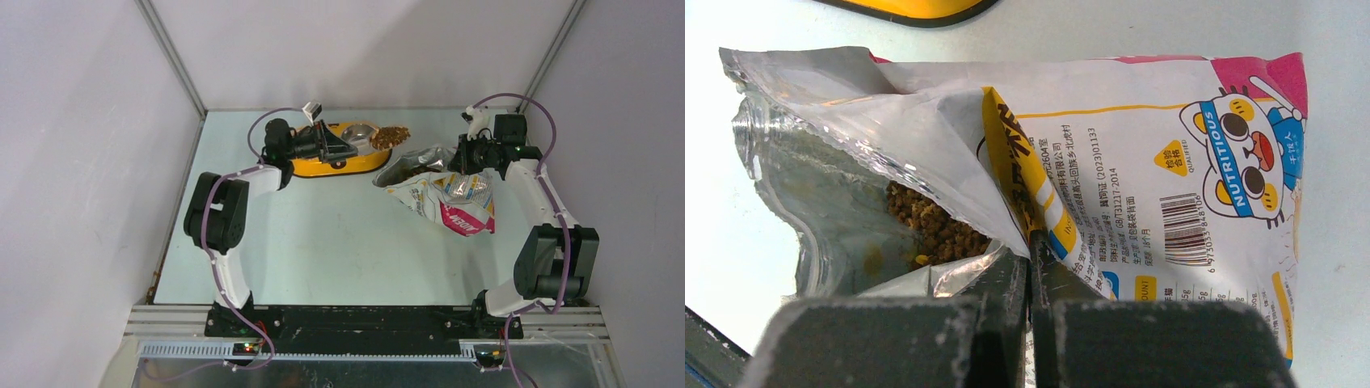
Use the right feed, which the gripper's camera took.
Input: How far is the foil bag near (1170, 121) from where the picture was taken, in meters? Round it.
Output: about 0.15 m
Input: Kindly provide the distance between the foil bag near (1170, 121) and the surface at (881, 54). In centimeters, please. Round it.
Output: about 31 cm
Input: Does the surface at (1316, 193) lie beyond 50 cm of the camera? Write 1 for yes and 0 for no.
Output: 0
